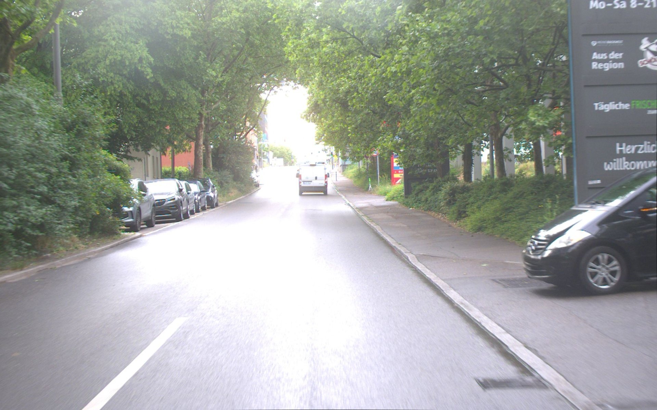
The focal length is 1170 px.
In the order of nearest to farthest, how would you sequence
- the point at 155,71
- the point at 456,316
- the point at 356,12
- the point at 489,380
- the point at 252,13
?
1. the point at 489,380
2. the point at 456,316
3. the point at 356,12
4. the point at 155,71
5. the point at 252,13

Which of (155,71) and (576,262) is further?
(155,71)

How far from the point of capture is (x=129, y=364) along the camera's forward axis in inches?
389

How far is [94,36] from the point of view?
2295 inches

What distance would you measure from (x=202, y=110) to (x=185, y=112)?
882mm

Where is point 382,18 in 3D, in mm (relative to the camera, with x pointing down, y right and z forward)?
(-5461, 1687, 35393)

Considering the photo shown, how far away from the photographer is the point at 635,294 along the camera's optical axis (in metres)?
14.1

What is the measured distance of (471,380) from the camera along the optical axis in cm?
917

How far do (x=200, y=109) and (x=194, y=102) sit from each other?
454mm

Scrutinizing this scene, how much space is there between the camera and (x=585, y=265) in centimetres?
1413

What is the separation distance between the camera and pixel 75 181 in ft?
74.4

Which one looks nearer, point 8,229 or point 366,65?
point 8,229

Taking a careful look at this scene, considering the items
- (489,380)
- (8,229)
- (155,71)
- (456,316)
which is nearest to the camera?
(489,380)

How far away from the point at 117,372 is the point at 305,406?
217cm

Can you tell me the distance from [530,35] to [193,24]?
35.6 m

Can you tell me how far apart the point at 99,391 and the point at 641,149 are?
14684 mm

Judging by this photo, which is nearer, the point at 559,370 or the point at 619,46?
the point at 559,370

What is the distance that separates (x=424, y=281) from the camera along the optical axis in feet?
58.4

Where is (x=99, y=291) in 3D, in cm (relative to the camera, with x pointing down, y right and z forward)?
(126, -317, 1639)

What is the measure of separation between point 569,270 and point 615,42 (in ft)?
26.2

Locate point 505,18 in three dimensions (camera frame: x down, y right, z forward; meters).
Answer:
(-3.50, 3.46, 22.65)

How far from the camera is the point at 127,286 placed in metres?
17.4

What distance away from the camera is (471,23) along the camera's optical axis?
960 inches
